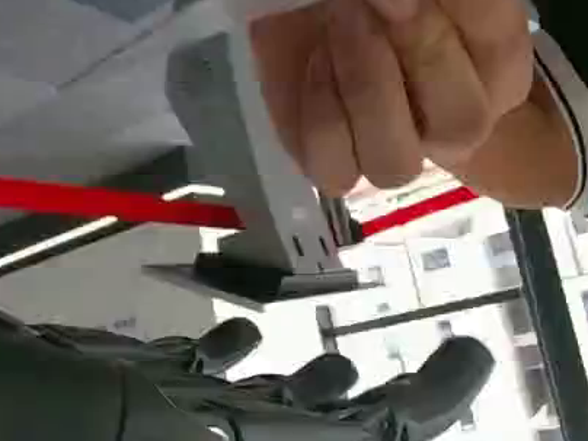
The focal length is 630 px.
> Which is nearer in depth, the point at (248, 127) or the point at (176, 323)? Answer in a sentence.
It's the point at (248, 127).
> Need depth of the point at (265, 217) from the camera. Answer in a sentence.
The camera is 4.2ft from the point at (265, 217).
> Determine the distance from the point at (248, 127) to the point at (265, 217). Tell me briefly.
About 0.7ft, straight-line.
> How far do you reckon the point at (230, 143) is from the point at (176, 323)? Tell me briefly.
Around 6.1ft, point to point.
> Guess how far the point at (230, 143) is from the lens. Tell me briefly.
Estimated at 4.4ft.
